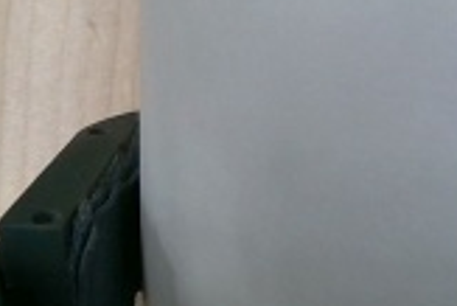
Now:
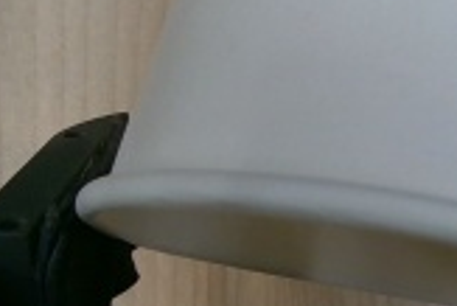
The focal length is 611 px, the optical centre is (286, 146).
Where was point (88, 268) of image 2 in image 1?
on the gripper
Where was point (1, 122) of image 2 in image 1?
out of view
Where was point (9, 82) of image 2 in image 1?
out of view
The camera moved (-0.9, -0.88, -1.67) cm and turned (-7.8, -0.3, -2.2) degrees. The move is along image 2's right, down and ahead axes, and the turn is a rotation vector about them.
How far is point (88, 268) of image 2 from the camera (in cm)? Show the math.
In image 1: it moves with the camera, so can't triangulate
Estimated depth ~ 7.8 cm
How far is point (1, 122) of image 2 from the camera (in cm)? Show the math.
In image 1: out of view, so can't triangulate
Estimated depth ~ 16.9 cm
